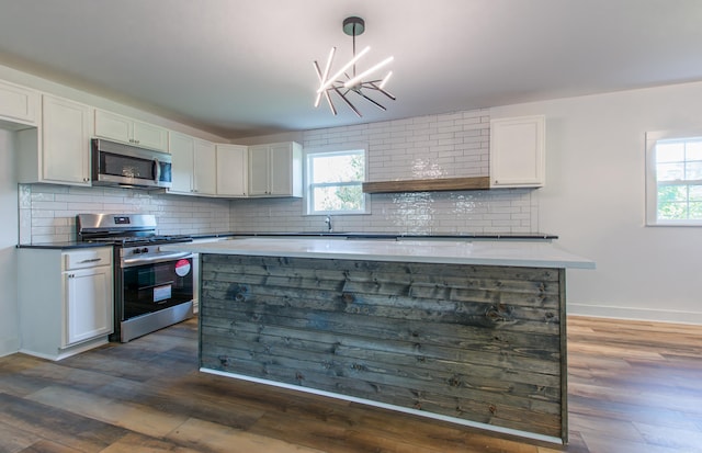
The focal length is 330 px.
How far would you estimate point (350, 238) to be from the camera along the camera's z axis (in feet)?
13.8

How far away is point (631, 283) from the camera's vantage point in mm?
3668

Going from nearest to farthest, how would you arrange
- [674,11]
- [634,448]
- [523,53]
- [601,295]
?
[634,448] < [674,11] < [523,53] < [601,295]

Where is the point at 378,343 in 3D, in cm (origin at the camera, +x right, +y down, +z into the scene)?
(17, 69, 197)

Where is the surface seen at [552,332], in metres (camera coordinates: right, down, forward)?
(1.00, 0.53, 1.66)

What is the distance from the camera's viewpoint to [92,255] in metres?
2.91

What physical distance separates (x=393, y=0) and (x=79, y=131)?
9.87ft

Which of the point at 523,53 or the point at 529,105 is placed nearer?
the point at 523,53

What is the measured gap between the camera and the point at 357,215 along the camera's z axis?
4691 millimetres

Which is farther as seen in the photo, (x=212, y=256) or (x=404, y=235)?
(x=404, y=235)

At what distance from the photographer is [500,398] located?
1743 mm

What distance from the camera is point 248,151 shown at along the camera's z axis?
4926mm

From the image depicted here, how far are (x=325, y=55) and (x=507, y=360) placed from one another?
2536mm

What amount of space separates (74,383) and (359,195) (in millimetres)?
3519

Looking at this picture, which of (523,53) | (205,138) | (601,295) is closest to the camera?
(523,53)

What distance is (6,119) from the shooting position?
103 inches

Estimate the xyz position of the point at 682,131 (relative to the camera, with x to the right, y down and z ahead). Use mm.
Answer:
(3437, -988, 3459)

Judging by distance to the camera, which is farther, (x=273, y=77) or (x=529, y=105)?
(x=529, y=105)

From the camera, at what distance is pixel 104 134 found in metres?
3.30

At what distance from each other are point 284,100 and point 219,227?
250 cm

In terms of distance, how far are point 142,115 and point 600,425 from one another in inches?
199

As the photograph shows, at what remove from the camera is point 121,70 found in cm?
295

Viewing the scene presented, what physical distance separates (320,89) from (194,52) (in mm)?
1256
